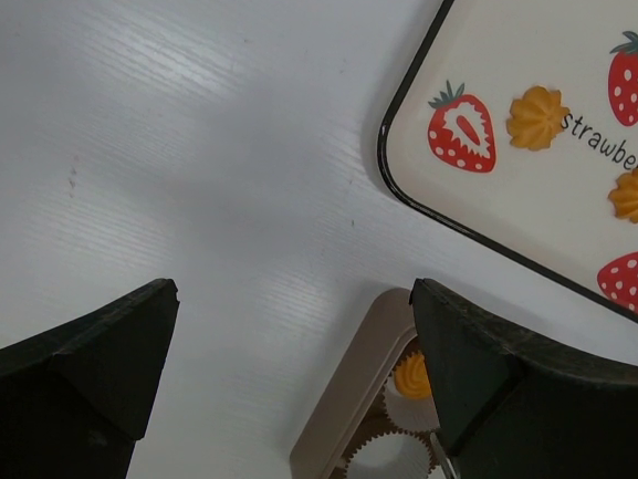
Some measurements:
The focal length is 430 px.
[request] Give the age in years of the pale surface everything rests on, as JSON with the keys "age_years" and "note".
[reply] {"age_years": null, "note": "The age of the surface can't be told from the photo."}
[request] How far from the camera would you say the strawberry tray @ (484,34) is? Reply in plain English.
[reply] It's roughly 11.0 inches from the lens.
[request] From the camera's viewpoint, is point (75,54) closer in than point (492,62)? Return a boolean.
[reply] true
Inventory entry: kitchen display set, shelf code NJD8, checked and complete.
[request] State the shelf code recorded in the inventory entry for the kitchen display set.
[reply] The shelf code is NJD8.
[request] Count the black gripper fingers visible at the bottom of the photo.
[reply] Two gripper fingers
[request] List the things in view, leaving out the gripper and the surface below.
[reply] Strawberry-print tray, brown box, white fluted cups, orange swirled pieces
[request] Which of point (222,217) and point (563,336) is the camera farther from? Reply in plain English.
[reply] point (563,336)
